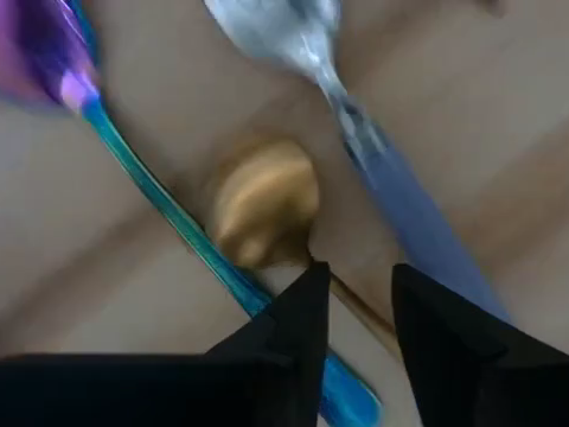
Q: To drag a selection box from the center of the gold spoon at x=263, y=195 to the center of the teal handle at x=350, y=405 in top-origin pixel coordinates, would the y displacement be negative or positive?
A: positive
Q: If a sheet were pulled sideways across the picture so it covered the teal handle at x=350, y=405 before the gold spoon at x=263, y=195, which side would it come from, left or right?
A: right
Q: Told to pick the object farther left in the photo, which should the robot choose: the teal handle at x=350, y=405 or the gold spoon at x=263, y=195?
A: the gold spoon
